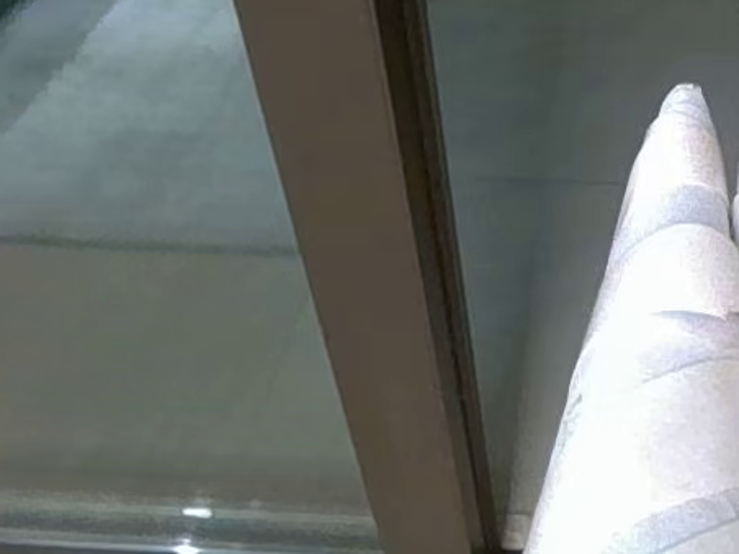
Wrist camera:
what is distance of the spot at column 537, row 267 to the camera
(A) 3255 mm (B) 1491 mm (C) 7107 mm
B

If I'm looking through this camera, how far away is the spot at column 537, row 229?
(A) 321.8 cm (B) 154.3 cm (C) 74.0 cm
B

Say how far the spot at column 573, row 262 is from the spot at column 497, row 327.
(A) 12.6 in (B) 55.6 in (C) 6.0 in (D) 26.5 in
C

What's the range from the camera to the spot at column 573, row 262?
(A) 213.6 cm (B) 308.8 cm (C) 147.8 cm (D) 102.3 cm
C

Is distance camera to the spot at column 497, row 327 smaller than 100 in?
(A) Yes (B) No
A

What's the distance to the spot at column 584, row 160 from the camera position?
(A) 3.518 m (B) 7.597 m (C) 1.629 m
C

